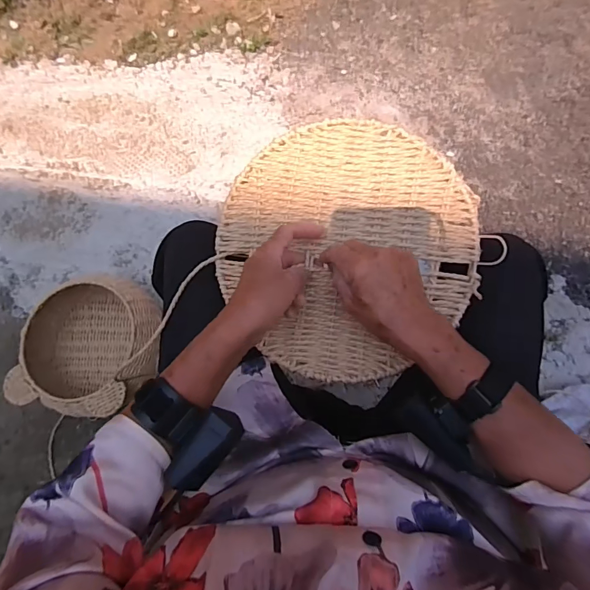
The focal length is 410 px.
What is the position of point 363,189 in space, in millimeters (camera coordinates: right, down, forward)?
(75, -115, 442)

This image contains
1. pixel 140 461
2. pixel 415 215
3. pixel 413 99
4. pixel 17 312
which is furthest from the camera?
pixel 413 99

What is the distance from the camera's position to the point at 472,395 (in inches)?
13.71

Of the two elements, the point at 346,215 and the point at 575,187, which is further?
the point at 575,187

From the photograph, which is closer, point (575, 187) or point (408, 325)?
point (408, 325)

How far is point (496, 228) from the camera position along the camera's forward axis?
104.8 centimetres

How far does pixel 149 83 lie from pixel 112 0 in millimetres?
495

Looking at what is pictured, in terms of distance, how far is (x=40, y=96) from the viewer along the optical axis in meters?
1.327

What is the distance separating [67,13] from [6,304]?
1162mm

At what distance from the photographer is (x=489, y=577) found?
10.48 inches

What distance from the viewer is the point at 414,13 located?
4.555 feet

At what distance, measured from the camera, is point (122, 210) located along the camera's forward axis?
1129mm

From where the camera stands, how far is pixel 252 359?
47.7 centimetres

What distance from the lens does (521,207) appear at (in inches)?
42.63

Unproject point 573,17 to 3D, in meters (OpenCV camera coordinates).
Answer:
(0.931, -0.925, 1.360)

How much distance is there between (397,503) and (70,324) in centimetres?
92.1

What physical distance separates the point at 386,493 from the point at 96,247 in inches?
40.27

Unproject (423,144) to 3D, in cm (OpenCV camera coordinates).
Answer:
(13.5, -15.8, 43.0)

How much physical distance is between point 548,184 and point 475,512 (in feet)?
3.345

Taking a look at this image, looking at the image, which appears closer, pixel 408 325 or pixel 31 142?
pixel 408 325

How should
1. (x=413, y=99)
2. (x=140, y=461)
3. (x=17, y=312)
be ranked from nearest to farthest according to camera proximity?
(x=140, y=461)
(x=17, y=312)
(x=413, y=99)

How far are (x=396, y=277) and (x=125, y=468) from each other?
0.279 metres

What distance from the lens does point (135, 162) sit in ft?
3.919
